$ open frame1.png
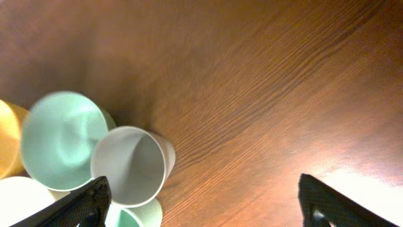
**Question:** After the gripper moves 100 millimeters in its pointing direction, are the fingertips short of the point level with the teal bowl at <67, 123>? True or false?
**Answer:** True

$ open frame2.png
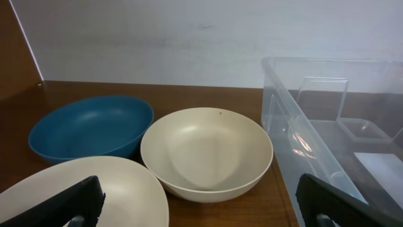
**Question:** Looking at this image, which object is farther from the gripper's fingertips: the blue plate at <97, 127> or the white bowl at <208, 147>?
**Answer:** The blue plate

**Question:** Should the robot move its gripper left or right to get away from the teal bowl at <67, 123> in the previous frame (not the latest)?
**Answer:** Right

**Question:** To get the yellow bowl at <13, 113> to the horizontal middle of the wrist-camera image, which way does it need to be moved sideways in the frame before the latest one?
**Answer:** Right

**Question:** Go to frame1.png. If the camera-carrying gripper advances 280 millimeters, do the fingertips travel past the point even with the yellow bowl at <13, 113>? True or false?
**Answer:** True

